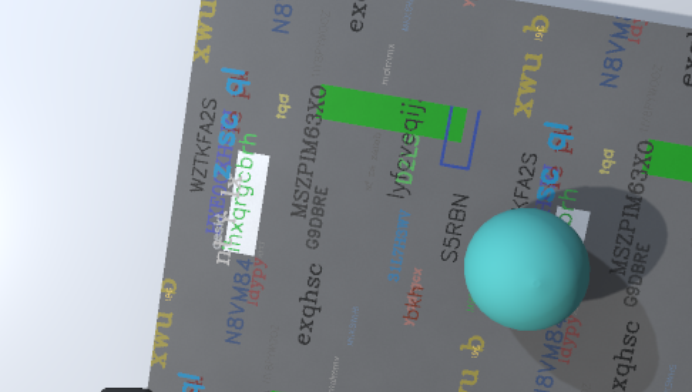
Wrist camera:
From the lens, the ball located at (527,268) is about 236 mm away.
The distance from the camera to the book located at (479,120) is 270 mm.
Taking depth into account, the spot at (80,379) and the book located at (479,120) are 184 mm apart.
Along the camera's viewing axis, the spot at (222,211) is 280 mm out.
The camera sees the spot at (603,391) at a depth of 279 mm.
